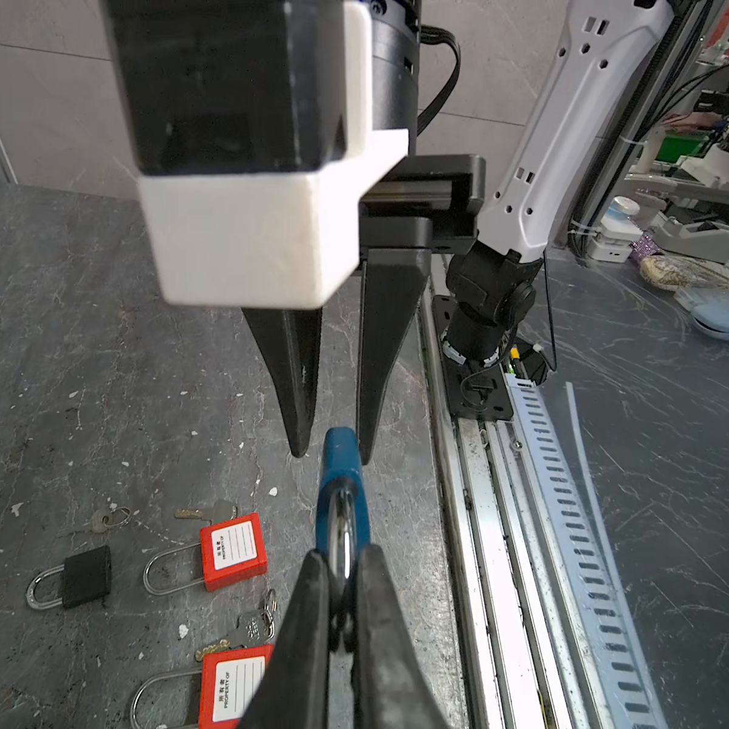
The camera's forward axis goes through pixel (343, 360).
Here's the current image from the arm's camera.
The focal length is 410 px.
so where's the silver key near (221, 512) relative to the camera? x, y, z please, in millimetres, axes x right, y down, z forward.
[-103, 131, 343]
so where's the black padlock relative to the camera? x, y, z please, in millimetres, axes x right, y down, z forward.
[-187, 152, 295]
